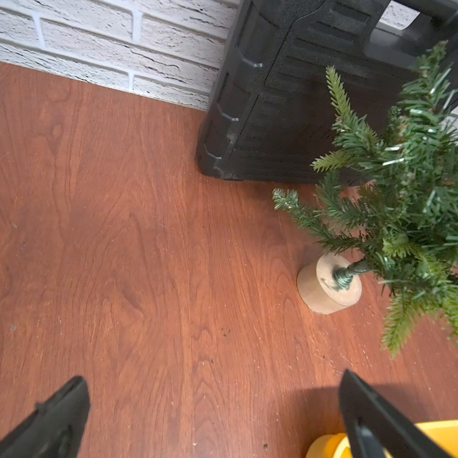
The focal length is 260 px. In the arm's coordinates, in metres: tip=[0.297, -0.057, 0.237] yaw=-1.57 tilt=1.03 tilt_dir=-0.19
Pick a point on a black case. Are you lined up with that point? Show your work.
Black case: at (265, 132)
Spot straight below the gripper: (154, 392)
Error right in the image ~ 0.103 m
Error up in the image ~ 0.286 m
Image right, in the arm's axes = (cos(yaw), sin(yaw)) = (cos(-1.57), sin(-1.57)) = (0.001, -1.000)
Image up, in the arm's axes = (-sin(yaw), cos(yaw)) = (1.000, 0.001)
Move = error right * image right + error up * image up = 0.103 * (0.001, -1.000) + 0.286 * (1.000, 0.001) = (0.286, -0.103) m
New position = tip + move = (0.297, -0.057) + (0.286, -0.103) = (0.583, -0.160) m
Length of the move = sqrt(0.286**2 + (-0.103)**2) = 0.304 m
Lined up (within 0.02 m)? 0.304 >= 0.02, so no
